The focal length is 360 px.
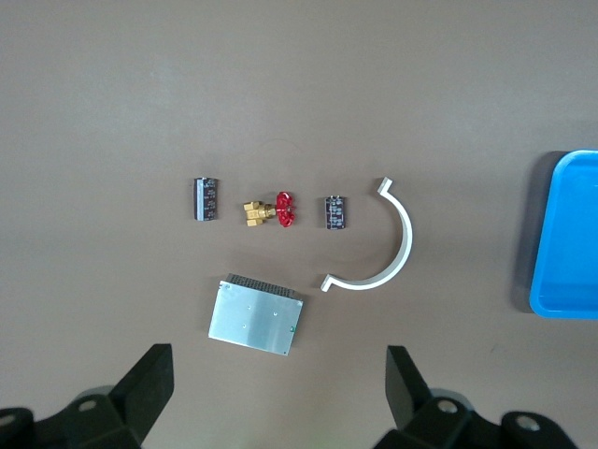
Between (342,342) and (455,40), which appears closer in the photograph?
(455,40)

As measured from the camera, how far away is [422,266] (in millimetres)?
585

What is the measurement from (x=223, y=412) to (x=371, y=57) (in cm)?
63.4

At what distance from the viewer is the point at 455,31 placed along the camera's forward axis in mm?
509

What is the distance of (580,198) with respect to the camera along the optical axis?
558 millimetres

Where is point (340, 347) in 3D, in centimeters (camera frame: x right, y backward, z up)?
(6.6, -61.6, -20.2)

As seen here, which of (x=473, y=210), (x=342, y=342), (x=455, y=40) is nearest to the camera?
(x=455, y=40)

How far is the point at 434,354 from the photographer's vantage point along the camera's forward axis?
0.620 metres

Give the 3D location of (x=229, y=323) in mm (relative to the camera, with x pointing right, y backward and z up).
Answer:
(-113, -563, -147)

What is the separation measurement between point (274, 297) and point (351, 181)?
21.4cm

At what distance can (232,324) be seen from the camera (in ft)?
1.848

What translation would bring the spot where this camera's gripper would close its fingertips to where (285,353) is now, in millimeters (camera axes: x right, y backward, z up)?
(-16, -411, -136)

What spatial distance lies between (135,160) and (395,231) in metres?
0.416

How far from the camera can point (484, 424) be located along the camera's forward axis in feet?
0.344

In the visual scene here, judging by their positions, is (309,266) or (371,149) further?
(309,266)

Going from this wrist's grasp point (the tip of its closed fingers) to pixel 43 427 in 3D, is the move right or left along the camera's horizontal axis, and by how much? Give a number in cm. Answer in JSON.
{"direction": "left", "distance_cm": 6.4}

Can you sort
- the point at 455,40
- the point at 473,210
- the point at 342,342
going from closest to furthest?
1. the point at 455,40
2. the point at 473,210
3. the point at 342,342

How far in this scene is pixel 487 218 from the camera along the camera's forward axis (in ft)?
1.864

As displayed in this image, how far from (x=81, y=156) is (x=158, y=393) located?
52.2 centimetres

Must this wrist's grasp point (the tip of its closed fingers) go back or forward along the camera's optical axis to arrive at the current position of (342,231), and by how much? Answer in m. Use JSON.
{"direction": "forward", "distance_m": 0.407}

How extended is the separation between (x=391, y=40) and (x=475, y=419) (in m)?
0.526

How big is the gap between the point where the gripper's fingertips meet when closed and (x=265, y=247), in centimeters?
41.7

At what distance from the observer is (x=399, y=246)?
577 millimetres

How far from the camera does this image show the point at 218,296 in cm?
55.3

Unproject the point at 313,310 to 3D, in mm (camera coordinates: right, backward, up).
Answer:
(19, -600, -135)

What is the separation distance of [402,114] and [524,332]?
1.389ft
